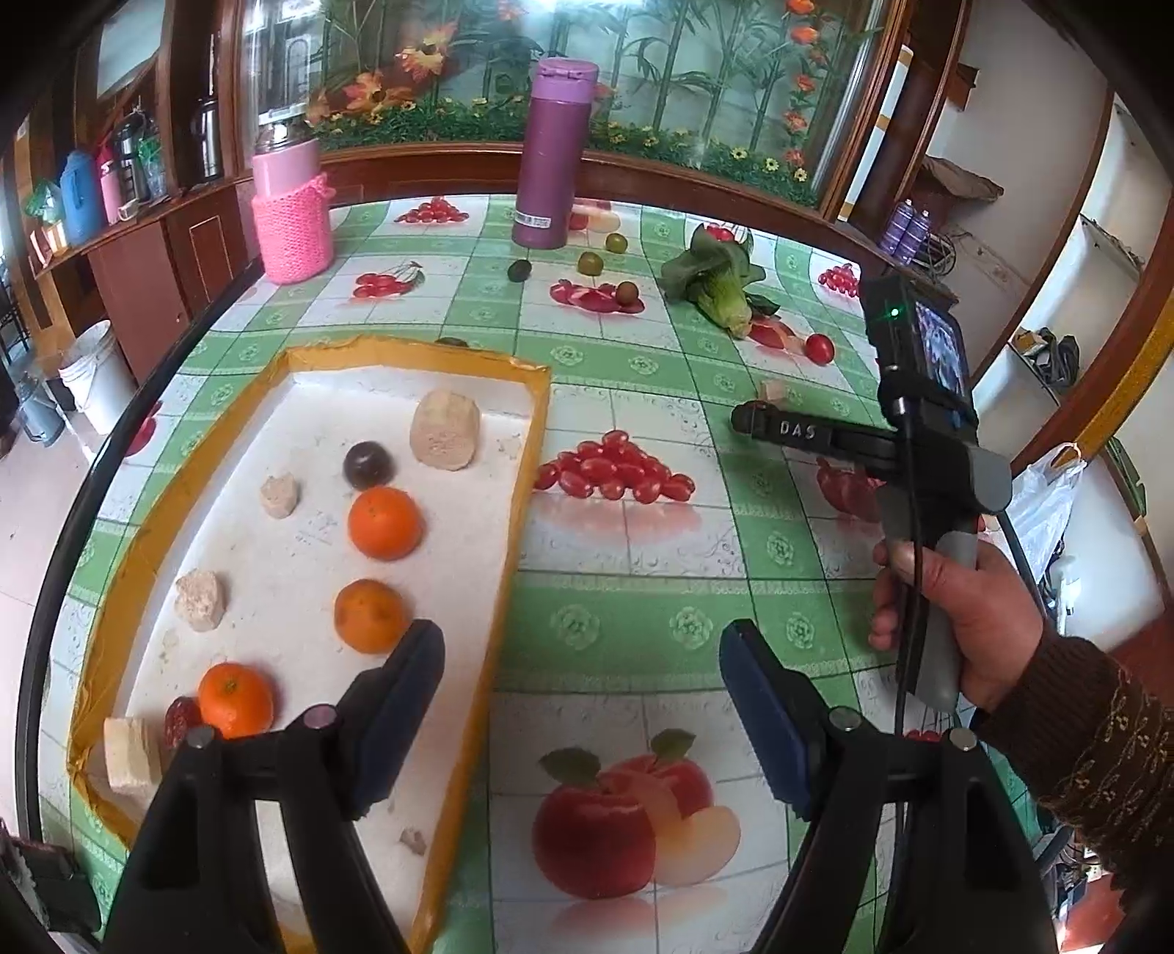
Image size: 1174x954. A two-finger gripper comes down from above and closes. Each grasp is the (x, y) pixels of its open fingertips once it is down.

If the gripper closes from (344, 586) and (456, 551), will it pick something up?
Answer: No

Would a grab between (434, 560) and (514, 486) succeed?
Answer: No

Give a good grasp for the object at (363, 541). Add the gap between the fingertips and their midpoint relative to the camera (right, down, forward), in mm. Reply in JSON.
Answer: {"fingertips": [[335, 555], [441, 516]], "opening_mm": 57, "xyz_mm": [-93, 15, 205]}

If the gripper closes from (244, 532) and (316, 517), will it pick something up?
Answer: No

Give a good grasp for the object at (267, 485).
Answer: [[249, 524], [315, 480]]

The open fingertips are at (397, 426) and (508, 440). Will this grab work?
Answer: Yes

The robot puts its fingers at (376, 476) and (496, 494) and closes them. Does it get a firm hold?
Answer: No

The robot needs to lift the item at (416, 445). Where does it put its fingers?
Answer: [[398, 437], [498, 447]]

